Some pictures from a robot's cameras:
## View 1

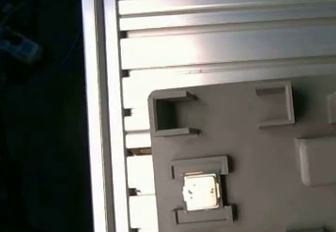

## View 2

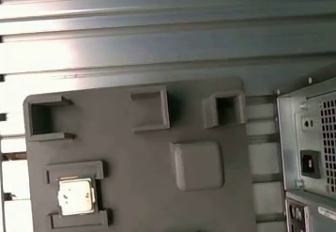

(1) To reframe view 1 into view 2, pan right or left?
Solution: right
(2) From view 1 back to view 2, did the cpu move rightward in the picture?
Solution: no
